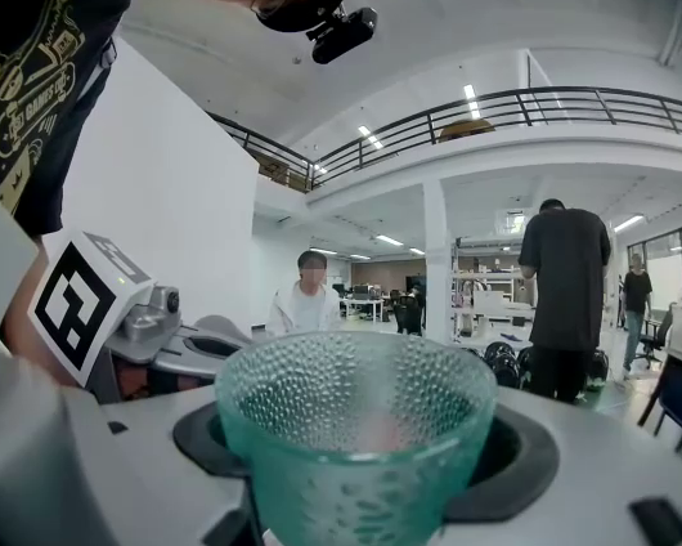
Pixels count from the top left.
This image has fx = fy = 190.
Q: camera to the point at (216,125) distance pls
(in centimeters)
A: about 118.6 cm
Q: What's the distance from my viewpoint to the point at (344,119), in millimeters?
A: about 5026 mm
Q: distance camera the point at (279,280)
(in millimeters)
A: about 5085 mm
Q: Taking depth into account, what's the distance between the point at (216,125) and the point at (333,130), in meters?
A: about 5.543 m
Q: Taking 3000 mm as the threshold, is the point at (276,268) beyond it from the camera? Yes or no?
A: yes
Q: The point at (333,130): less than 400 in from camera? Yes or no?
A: yes
